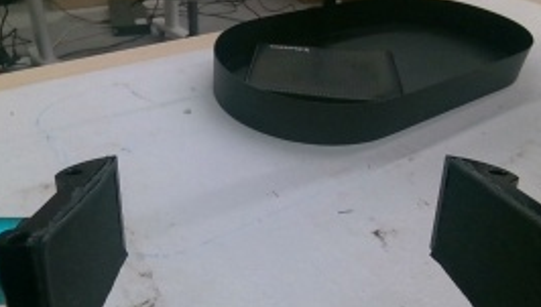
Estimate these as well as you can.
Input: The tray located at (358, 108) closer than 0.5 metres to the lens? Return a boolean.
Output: true
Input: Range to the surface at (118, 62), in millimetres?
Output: I'd estimate 364 millimetres.
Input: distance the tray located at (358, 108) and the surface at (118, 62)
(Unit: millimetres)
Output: About 208 millimetres.
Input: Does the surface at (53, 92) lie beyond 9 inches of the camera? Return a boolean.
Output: true
